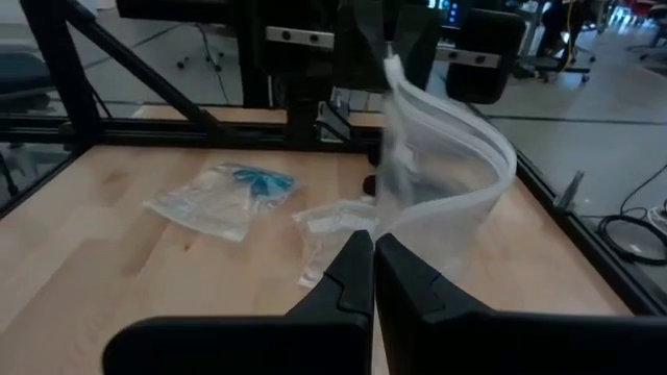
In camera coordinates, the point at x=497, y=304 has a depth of 0.348 meters.
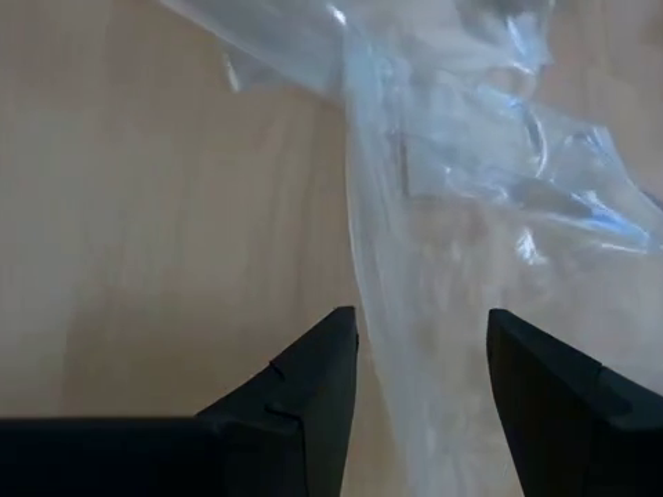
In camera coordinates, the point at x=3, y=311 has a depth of 0.115 meters.
